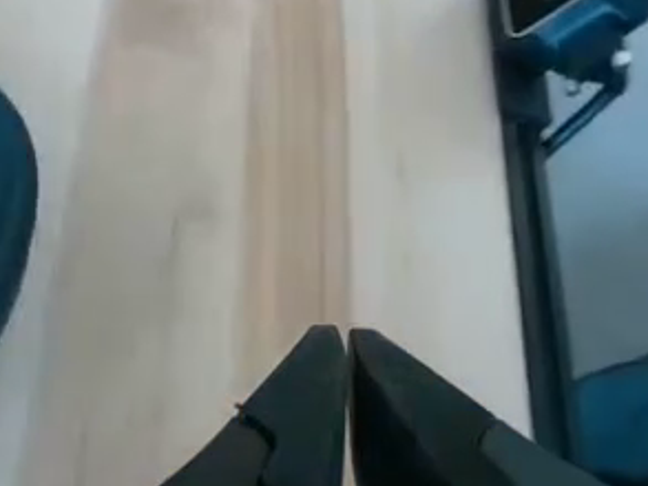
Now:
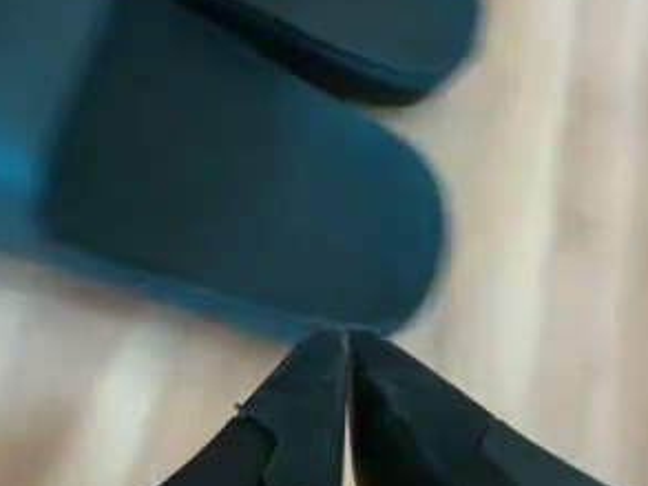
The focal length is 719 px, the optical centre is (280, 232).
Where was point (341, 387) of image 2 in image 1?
on the gripper
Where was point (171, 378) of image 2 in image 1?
out of view
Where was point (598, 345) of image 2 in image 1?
[209, 177]
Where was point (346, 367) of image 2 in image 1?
on the gripper
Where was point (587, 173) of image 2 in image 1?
out of view
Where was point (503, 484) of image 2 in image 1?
on the gripper
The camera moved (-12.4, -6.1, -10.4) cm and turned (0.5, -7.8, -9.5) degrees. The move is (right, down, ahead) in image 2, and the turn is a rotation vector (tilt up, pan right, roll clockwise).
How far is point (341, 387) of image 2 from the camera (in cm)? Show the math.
In image 1: it moves with the camera, so can't triangulate
Estimated depth ≈ 8.4 cm
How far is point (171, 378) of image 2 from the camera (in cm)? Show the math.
In image 1: out of view, so can't triangulate
Estimated depth ≈ 22.0 cm
